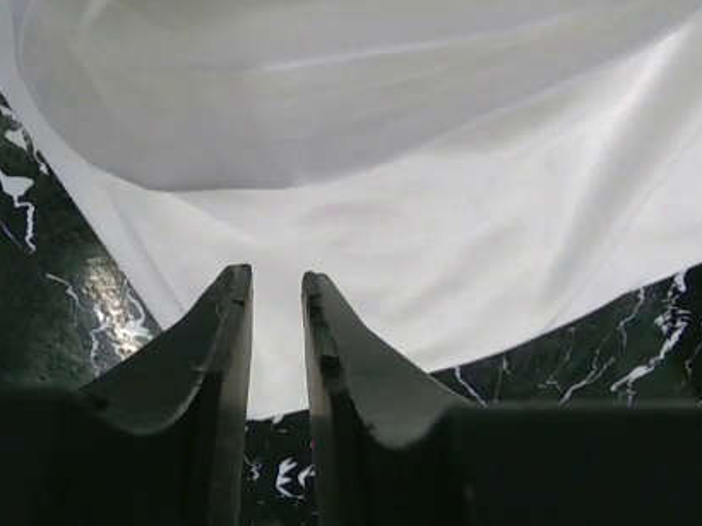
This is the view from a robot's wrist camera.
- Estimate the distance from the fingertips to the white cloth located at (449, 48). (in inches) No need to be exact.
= 3
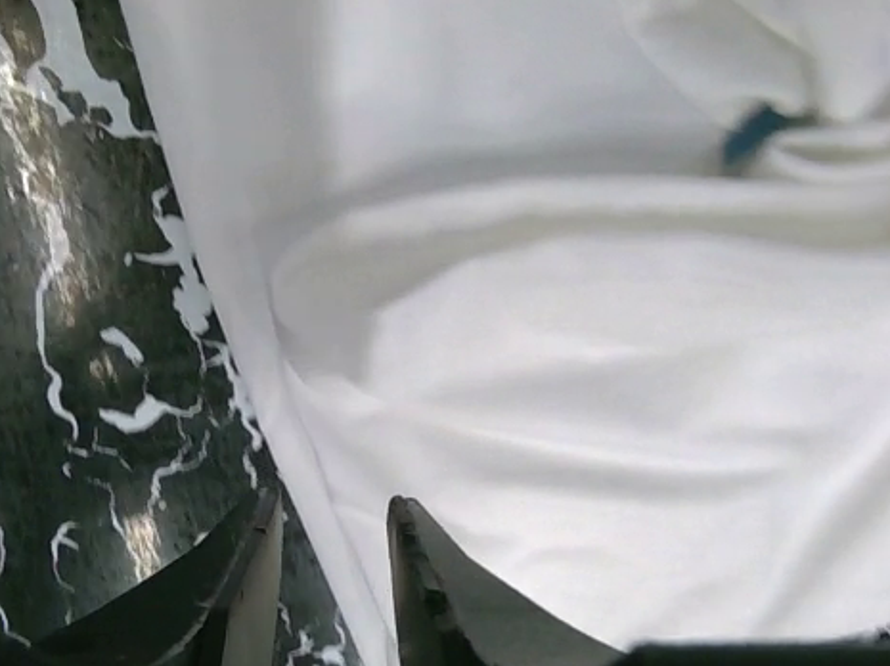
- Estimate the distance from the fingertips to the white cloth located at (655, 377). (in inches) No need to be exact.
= 4
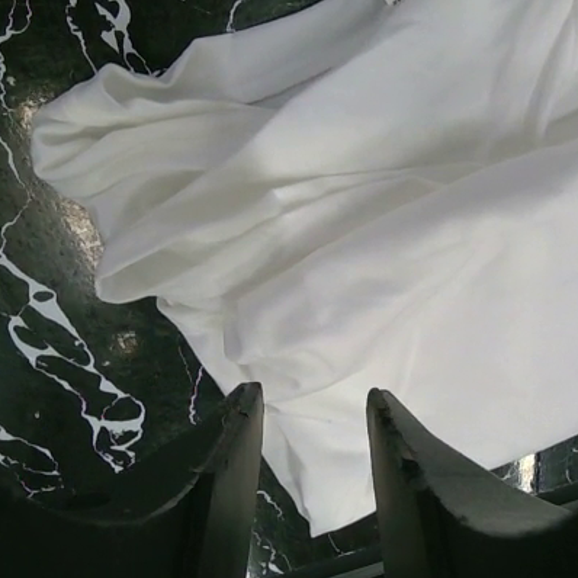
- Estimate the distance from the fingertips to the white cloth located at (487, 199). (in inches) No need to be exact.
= 4
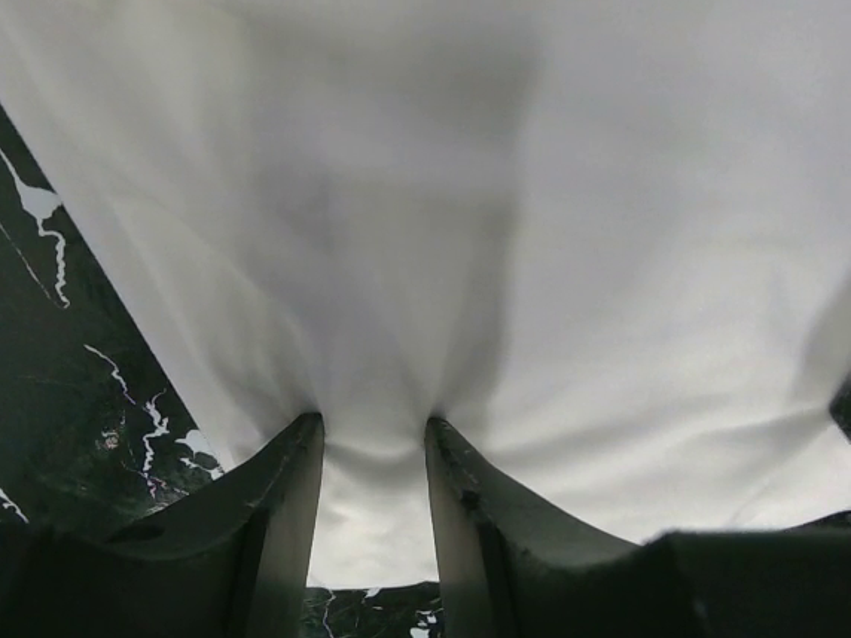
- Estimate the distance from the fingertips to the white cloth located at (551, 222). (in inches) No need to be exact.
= 3
